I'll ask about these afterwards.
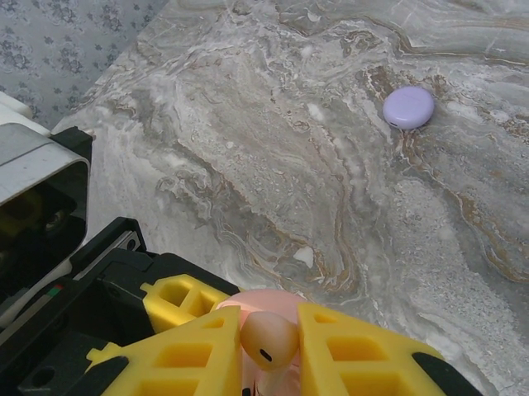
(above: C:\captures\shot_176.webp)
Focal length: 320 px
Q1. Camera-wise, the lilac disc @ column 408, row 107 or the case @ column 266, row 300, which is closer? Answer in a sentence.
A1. Between the lilac disc @ column 408, row 107 and the case @ column 266, row 300, the one closer to the camera is the case.

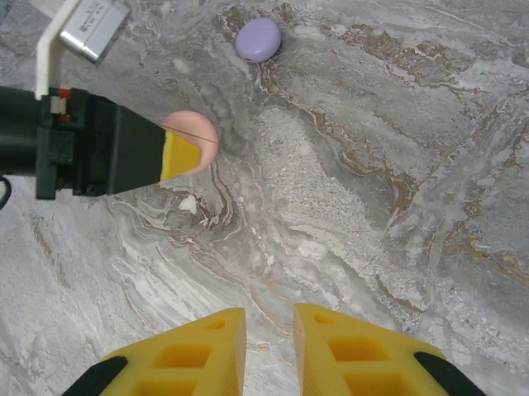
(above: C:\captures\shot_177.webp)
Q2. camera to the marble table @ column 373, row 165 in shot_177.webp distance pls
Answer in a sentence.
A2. The z-distance from the camera to the marble table @ column 373, row 165 in shot_177.webp is 10.8 inches.

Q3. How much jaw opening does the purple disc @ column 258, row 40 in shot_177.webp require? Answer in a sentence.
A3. The real-world width of the purple disc @ column 258, row 40 in shot_177.webp is close to 2.0 inches.

